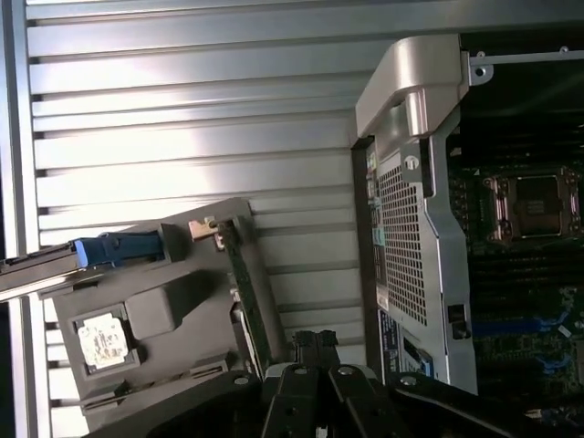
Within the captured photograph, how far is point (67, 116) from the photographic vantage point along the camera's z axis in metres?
0.37

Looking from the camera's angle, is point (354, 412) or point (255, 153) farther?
point (255, 153)

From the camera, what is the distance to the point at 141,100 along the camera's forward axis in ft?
1.23

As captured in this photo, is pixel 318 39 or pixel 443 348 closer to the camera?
pixel 443 348

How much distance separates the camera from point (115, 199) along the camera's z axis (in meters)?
0.37

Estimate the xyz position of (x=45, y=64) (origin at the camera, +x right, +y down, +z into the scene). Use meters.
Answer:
(-0.258, -0.168, 0.373)

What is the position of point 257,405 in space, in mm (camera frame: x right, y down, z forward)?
(-9, 50, 98)

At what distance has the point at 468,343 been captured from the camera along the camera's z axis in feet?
0.67

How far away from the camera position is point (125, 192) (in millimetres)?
371

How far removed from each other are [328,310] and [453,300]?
17.9 centimetres

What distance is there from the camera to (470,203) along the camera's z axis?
1.154 ft

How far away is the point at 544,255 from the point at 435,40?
0.26 metres

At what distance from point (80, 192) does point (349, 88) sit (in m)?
0.30

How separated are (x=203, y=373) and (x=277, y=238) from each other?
14.9 centimetres

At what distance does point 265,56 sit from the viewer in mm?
374

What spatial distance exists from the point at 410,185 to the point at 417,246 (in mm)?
41

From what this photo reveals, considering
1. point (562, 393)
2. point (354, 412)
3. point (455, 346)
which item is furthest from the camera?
point (562, 393)

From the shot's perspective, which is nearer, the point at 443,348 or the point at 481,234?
the point at 443,348

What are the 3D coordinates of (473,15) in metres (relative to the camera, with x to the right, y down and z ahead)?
(0.189, -0.216, 0.369)

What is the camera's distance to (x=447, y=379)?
0.672 ft

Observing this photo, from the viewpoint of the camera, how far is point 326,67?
14.70 inches

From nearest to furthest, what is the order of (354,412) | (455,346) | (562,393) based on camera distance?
(354,412)
(455,346)
(562,393)

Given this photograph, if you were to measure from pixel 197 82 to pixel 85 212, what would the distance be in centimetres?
17.9
